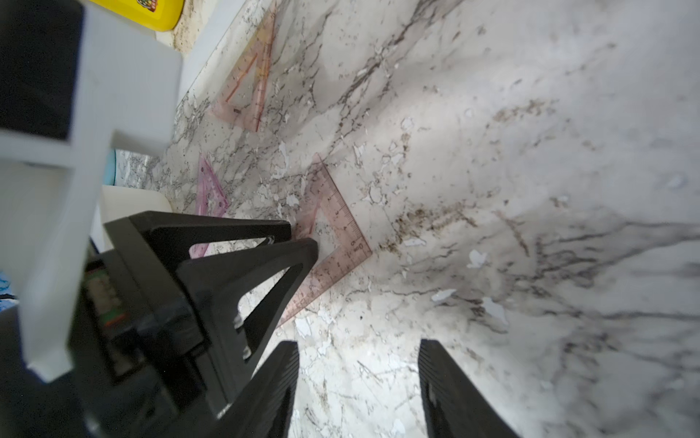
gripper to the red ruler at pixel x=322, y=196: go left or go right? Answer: left
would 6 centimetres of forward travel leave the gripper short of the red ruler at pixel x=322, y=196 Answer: yep
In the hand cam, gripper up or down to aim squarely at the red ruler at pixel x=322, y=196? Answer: up
